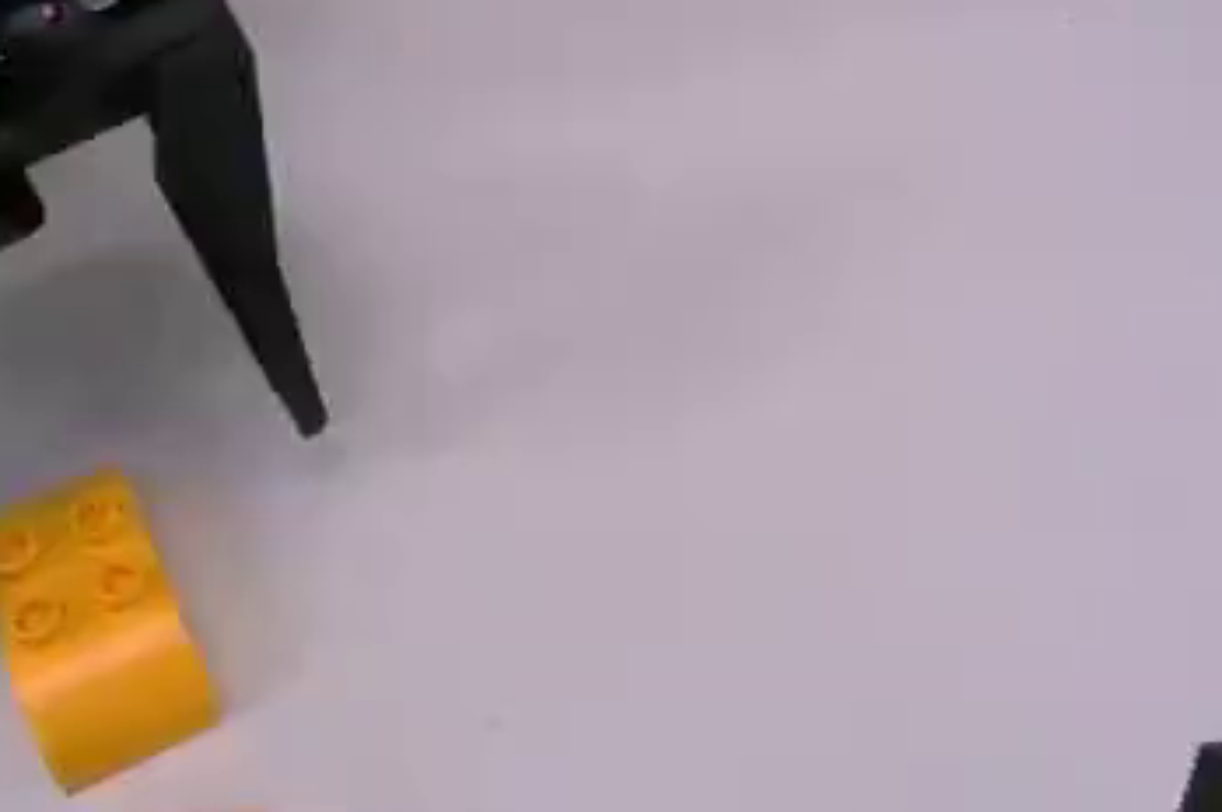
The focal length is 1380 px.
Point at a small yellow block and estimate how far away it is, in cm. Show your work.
Pixel: (99, 649)
Edges: (37, 503), (140, 756)
Span in pixels = √((140 - 37)² + (756 - 503)²) = 273 px
Physical span ≈ 5.3 cm
Depth = focal length × physical span / span in pixels = 1380 × 5.3 / 273 = 26.8 cm
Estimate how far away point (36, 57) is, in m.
0.25
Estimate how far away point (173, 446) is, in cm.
30.3
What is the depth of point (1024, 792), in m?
0.24
